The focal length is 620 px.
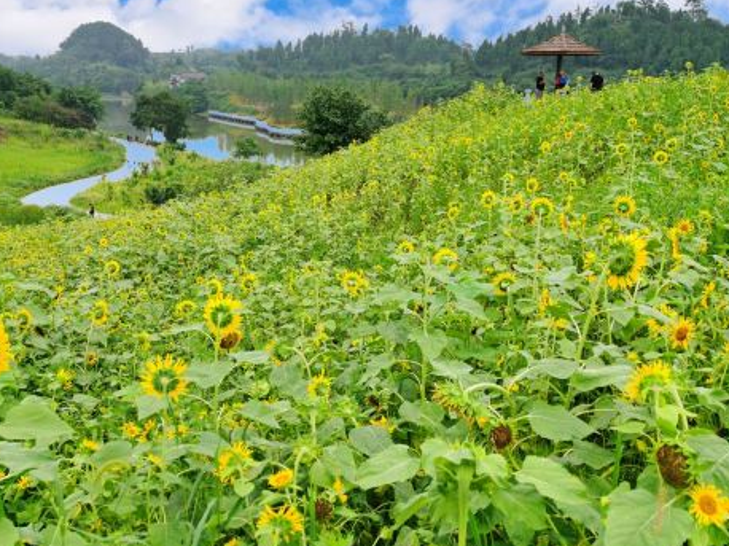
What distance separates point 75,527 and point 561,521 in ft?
4.21

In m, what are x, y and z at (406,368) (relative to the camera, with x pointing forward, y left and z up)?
(2.21, -0.15, -0.33)

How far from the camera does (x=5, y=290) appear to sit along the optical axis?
2.28 meters

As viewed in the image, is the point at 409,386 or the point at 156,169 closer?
the point at 409,386

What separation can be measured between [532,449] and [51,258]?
7.01 metres

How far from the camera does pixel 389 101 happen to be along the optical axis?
73870mm

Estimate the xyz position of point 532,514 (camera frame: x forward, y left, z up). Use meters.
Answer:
(1.18, -0.31, -0.44)

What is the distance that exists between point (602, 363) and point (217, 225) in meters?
5.68

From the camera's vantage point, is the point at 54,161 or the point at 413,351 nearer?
the point at 413,351

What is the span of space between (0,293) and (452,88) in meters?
73.6

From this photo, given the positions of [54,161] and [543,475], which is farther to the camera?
[54,161]

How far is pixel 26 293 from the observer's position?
4.61 meters

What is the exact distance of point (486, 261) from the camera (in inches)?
113

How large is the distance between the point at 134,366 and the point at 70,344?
47cm

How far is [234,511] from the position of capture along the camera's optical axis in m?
1.57

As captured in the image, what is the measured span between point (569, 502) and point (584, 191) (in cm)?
428

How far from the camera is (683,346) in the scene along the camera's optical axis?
1.73 metres

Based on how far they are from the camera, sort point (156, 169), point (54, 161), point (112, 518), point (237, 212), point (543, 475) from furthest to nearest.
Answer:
point (54, 161), point (156, 169), point (237, 212), point (112, 518), point (543, 475)

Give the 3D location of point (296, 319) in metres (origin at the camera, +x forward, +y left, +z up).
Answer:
(3.13, 0.34, -0.23)

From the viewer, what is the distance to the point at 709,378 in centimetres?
192

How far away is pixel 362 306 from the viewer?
255 cm

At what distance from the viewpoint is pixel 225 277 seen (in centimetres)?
474

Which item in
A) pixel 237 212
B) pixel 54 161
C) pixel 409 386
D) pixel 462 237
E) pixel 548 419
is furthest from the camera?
pixel 54 161
